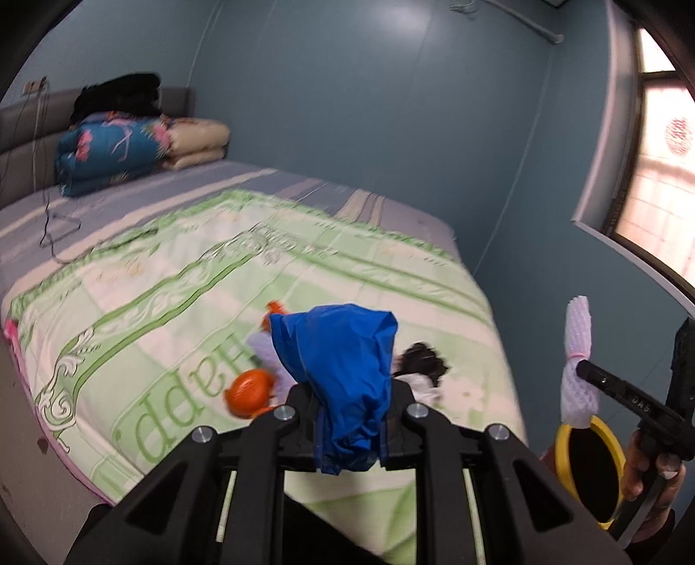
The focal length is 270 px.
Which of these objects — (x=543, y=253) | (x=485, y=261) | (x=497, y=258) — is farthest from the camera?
(x=485, y=261)

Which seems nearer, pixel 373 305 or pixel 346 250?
pixel 373 305

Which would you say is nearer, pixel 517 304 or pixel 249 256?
pixel 249 256

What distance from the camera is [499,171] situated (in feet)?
4.588

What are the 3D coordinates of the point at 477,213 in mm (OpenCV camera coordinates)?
(868, -546, 1577)

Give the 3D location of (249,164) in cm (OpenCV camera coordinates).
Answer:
(-72.1, -95.4, 169.5)

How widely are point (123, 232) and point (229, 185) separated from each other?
0.685m

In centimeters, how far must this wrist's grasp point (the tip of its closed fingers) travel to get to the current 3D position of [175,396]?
25.5

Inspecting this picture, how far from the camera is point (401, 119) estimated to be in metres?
1.405

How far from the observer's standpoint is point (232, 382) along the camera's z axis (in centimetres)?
30.7

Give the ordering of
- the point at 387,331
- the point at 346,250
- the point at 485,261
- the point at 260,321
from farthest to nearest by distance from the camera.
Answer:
1. the point at 485,261
2. the point at 346,250
3. the point at 260,321
4. the point at 387,331

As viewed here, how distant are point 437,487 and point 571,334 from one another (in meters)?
0.289

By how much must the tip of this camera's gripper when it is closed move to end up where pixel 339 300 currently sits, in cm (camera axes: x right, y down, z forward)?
(-1.5, -2.5, 39.2)

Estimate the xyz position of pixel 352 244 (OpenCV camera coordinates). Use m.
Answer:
(0.015, -0.144, 0.746)

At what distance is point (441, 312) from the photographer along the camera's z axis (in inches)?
21.68

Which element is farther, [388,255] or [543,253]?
[543,253]

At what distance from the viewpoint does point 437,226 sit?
1427mm

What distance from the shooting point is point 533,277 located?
100.4 cm

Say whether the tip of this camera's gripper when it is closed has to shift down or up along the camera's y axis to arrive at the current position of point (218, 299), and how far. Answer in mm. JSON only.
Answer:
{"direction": "up", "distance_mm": 27}

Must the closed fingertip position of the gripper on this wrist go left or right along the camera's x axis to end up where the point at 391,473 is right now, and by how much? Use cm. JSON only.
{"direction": "right", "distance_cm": 4.9}

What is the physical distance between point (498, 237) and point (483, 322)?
4.101 ft

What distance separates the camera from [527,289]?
103.0cm

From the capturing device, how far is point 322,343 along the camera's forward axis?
9.6 cm

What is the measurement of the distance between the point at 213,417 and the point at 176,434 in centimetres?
5.3

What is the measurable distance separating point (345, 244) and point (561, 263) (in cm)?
85.9

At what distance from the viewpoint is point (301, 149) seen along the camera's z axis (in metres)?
1.640

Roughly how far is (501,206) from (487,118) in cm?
60.3
